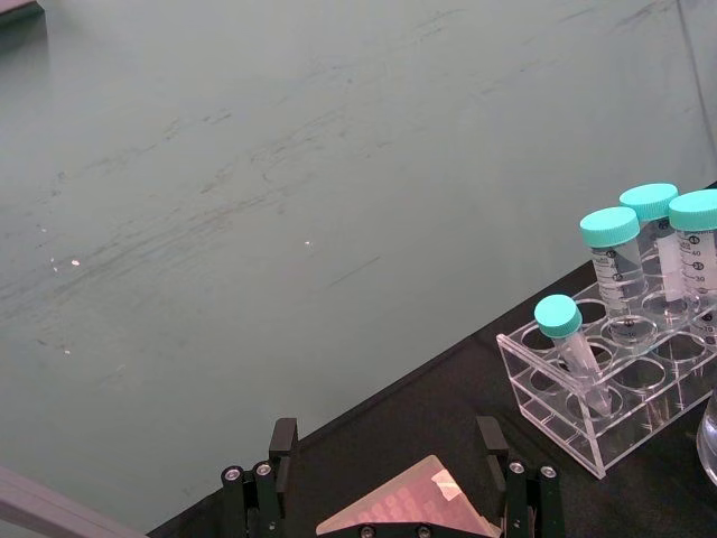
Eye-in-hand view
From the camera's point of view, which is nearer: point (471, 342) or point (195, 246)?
point (471, 342)
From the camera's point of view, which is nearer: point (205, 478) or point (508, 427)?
point (508, 427)
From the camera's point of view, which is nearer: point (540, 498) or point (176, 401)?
point (540, 498)
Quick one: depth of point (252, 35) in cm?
64.5 cm
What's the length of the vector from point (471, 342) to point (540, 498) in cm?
37.7 cm
